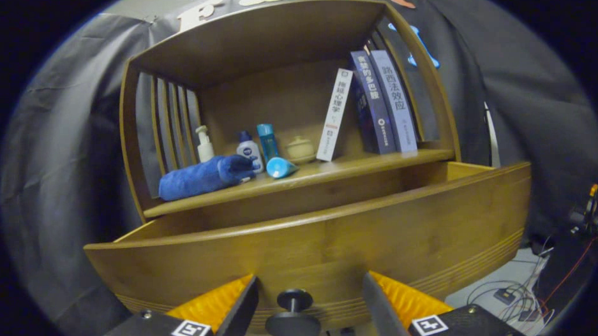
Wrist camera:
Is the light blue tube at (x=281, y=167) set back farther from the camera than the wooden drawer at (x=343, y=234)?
yep
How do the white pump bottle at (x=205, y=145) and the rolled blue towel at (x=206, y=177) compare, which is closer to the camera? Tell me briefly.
Closer: the rolled blue towel
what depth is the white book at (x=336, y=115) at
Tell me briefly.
Depth: 47.0cm.
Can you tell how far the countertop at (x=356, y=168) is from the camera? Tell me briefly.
The camera is 29.6cm from the countertop at (x=356, y=168).
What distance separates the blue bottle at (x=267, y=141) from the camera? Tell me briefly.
That's 56.2cm.
